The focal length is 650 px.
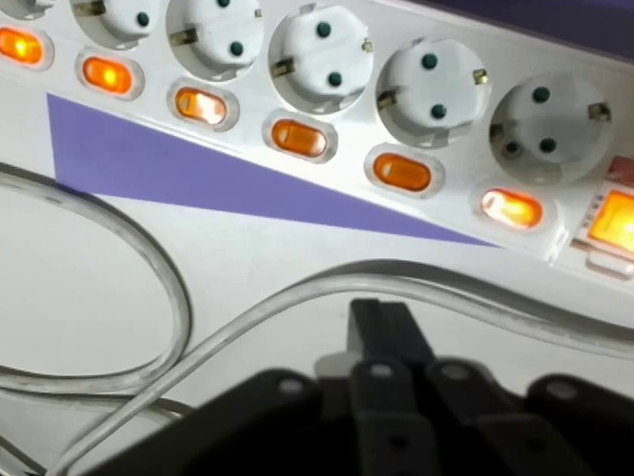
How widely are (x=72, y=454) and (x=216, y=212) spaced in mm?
194

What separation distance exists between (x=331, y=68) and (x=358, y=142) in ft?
0.107

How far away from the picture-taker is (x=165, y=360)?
0.352 metres

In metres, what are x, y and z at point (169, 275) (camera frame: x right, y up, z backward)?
(-0.077, -0.019, -0.334)

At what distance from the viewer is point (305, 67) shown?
10.32 inches

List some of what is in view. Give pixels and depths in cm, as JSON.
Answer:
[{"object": "white power strip", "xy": [352, 139], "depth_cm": 25.3}, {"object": "square switch", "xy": [629, 221], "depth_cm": 24.1}, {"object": "sixth switch", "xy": [510, 207], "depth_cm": 25.0}]

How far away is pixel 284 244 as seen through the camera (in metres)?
0.318

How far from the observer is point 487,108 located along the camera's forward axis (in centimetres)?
23.8

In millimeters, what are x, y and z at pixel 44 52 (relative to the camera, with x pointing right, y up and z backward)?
(-114, 78, -269)

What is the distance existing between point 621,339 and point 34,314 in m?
0.307

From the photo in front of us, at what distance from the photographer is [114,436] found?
0.384 meters

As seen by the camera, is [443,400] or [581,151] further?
[581,151]

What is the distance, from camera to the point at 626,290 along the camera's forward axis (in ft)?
0.816

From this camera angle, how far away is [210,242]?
0.326 metres

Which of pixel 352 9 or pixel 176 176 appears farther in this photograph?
pixel 176 176

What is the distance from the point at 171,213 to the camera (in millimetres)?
325

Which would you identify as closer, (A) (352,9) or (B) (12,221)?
(A) (352,9)

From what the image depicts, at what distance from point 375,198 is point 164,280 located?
132 mm
